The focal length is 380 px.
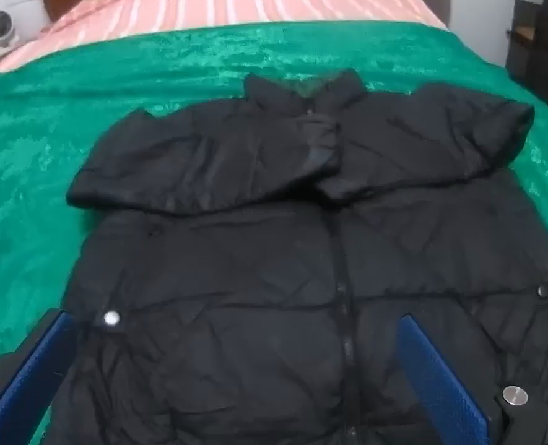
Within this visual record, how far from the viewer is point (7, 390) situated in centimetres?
6.5

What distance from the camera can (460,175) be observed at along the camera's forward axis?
0.437 metres

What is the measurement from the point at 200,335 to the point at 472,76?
2.690ft

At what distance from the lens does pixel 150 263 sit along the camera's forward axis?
0.330 metres

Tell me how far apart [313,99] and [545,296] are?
0.462m

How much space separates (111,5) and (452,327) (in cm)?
170.1

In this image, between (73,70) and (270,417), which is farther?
(73,70)

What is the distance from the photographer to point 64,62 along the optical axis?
2.865 ft

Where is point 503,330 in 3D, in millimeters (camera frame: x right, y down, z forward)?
(185, 88, 257)

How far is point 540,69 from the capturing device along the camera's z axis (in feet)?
4.359

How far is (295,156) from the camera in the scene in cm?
40.6

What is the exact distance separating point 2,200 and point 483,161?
2.224ft

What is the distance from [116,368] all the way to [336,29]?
3.393ft

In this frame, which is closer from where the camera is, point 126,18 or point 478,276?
point 478,276

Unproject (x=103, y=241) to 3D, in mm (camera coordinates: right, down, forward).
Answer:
(-170, 21, 355)

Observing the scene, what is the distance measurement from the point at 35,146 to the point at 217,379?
53.3 centimetres

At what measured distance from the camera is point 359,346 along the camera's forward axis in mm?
263

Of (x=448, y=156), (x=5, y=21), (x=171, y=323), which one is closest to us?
(x=171, y=323)

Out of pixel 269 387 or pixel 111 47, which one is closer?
pixel 269 387

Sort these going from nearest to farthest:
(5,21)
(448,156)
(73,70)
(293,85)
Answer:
(448,156)
(293,85)
(73,70)
(5,21)

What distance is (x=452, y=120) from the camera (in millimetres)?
490

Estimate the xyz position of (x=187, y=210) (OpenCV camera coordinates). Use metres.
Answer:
(-0.091, -0.013, 0.393)

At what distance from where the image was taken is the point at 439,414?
0.277ft
